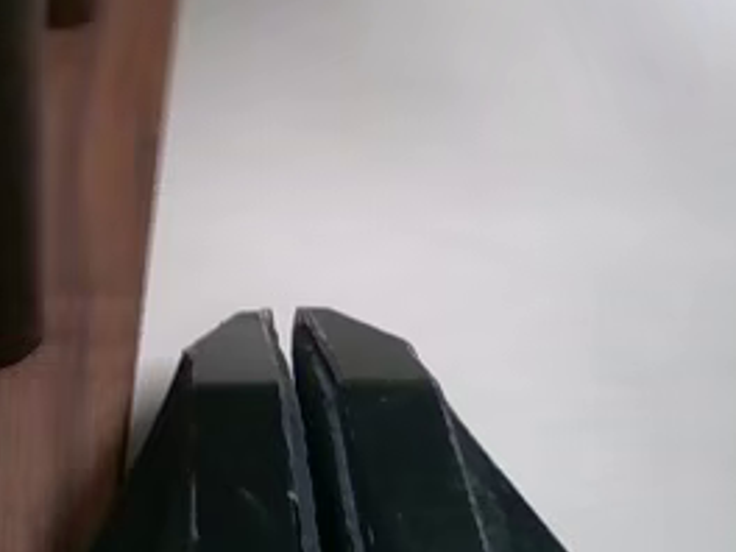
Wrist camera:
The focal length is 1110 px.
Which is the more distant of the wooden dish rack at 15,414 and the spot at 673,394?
the spot at 673,394
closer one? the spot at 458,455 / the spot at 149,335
the spot at 458,455
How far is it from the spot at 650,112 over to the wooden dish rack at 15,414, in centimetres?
roughly 9.3 centimeters
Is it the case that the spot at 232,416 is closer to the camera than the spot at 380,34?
yes
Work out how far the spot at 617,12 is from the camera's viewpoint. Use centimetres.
roughly 15.6 centimeters
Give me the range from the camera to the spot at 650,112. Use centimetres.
roughly 14.6 centimeters
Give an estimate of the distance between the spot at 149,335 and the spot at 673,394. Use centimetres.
roughly 5.5 centimeters
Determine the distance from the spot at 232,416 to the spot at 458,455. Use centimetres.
roughly 1.5 centimeters
